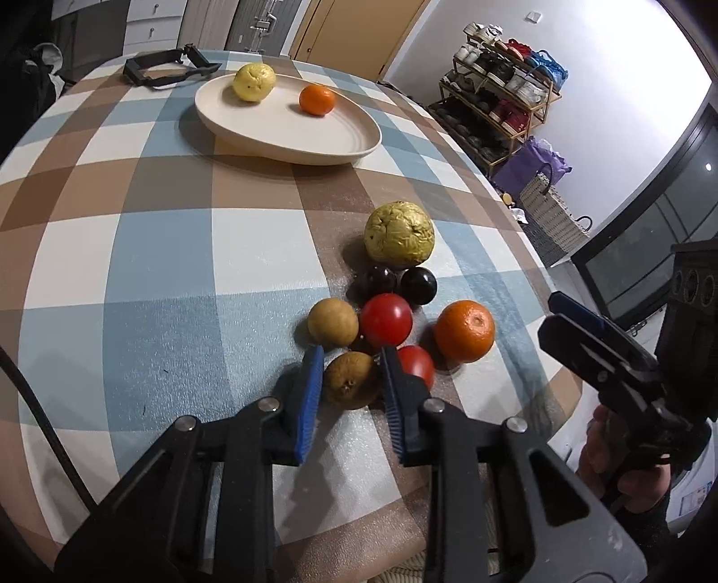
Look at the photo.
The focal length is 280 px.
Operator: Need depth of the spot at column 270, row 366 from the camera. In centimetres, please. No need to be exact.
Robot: about 15 cm
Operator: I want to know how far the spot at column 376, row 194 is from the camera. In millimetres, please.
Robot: about 287 mm
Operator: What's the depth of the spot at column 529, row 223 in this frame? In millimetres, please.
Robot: about 1101 mm
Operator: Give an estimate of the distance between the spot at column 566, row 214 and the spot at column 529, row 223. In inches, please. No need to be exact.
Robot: about 8 in
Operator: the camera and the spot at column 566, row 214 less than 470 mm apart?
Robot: no
